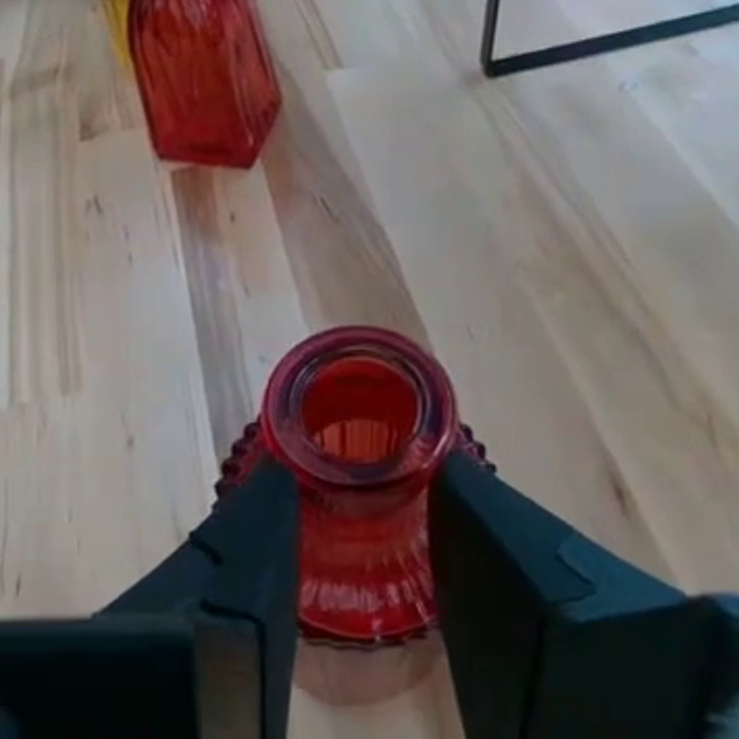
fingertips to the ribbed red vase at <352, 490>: 0.4 inches
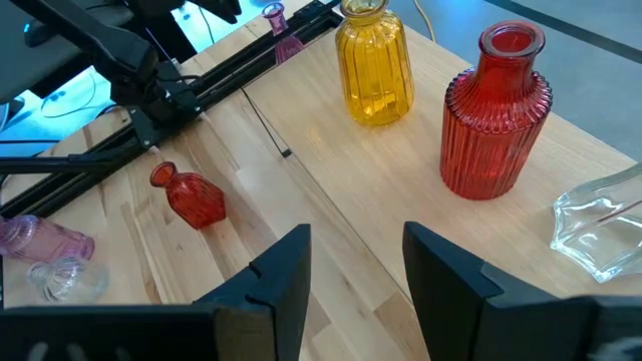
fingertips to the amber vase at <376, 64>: 7.5 inches
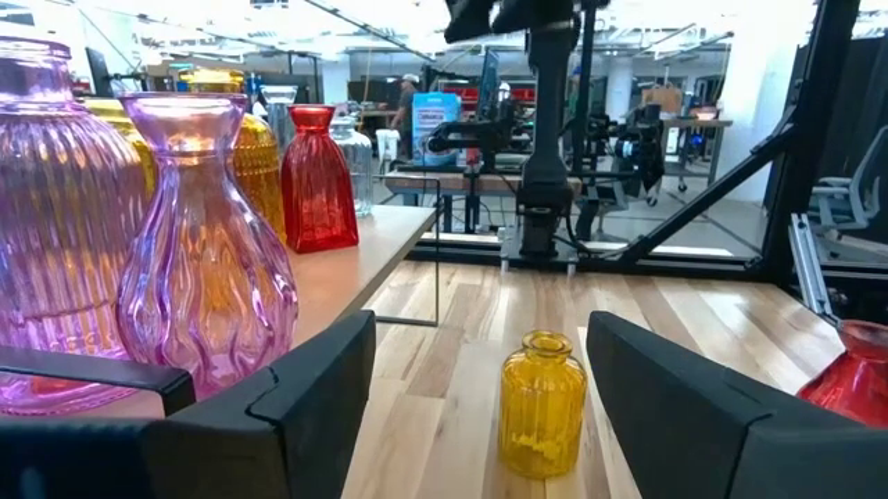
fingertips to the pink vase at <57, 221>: 6.1 inches
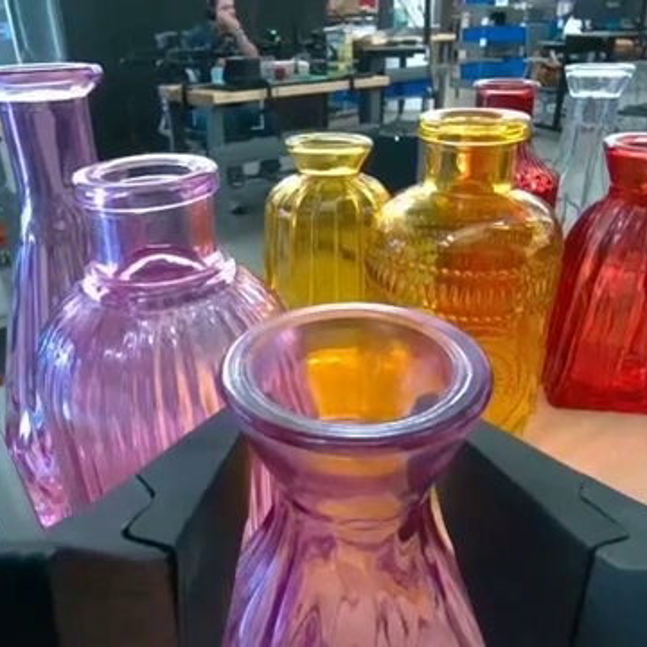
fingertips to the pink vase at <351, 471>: 1.4 inches
